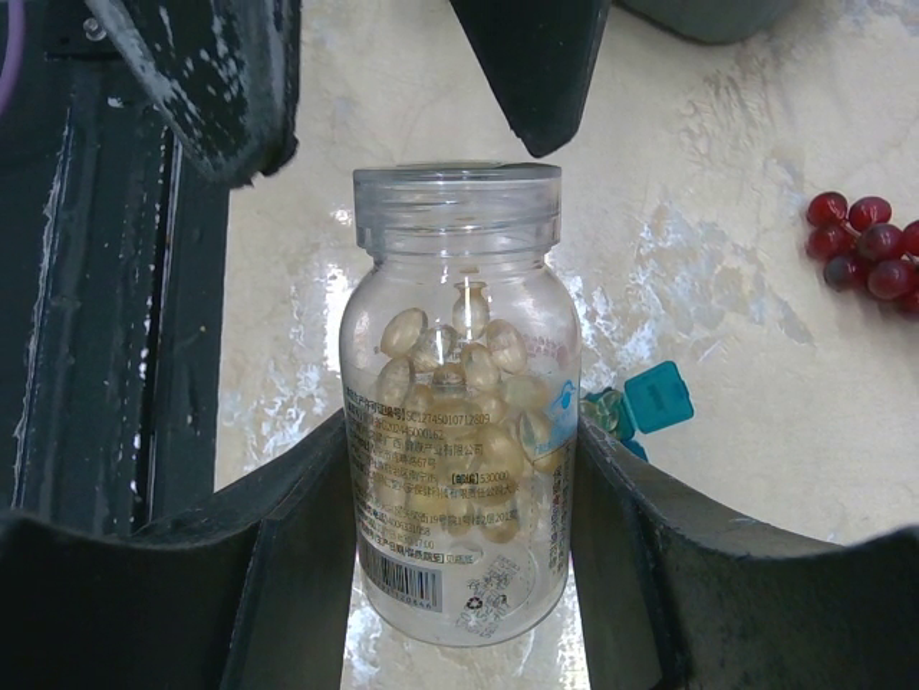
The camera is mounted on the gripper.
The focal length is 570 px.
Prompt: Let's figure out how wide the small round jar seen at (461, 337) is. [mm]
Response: 46 mm

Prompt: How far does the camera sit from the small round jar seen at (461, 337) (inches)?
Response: 3.9 in

